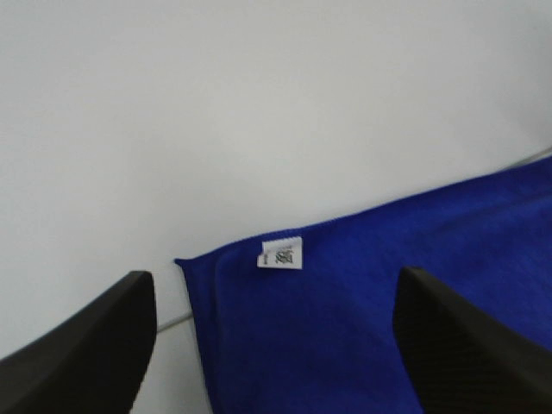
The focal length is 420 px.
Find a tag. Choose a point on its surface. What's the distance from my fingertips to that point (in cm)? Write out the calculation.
Where the fingertips would meet: at (274, 300), depth ≈ 12.1 cm
Tag: at (282, 254), depth ≈ 28.5 cm
Forward = object depth - fingertip depth = 28.5 - 12.1 = 16.4 cm
Right of the fingertips ≈ 0.5 cm
Down from the fingertips ≈ 1.2 cm
Total distance = √(forward² + right² + down²) = √(16.4² + 0.5² + 1.2²) = 16.5 cm
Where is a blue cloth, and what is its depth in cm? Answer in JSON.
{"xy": [294, 341], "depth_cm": 25.6}
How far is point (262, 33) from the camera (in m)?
0.414
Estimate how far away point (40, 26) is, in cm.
40.9
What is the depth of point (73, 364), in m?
0.074
